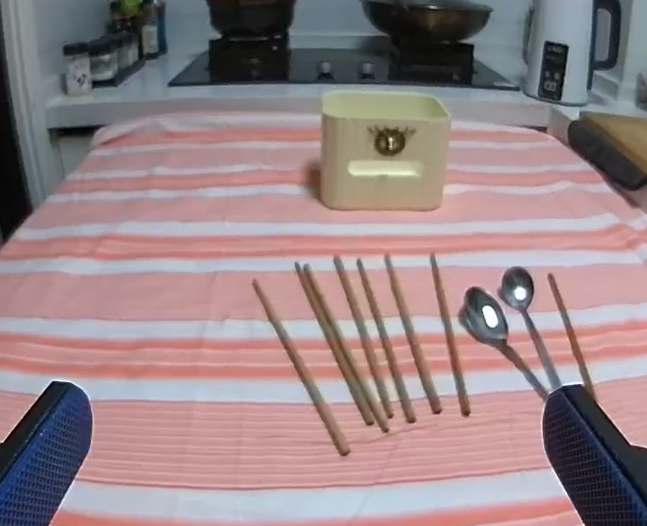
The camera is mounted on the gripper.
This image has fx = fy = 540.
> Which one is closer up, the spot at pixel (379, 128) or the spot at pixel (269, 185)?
spot at pixel (379, 128)
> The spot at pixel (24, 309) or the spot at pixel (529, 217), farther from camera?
spot at pixel (529, 217)
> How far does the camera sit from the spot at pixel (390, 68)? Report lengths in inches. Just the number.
46.9
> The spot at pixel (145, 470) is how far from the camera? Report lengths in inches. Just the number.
13.5
